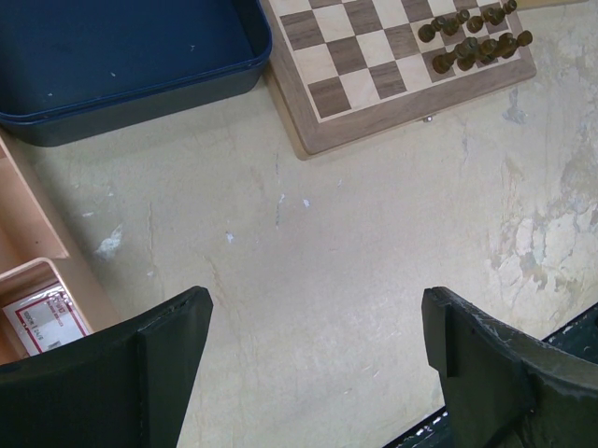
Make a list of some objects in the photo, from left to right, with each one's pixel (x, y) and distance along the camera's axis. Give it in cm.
1. red and white card: [46, 320], 25.9 cm
2. wooden chess board: [343, 72], 34.5 cm
3. brown chess piece: [427, 33], 37.4 cm
4. brown chess piece: [467, 58], 38.5 cm
5. brown chess piece: [475, 24], 39.9 cm
6. brown chess piece: [487, 49], 38.1 cm
7. brown chess piece: [506, 42], 38.0 cm

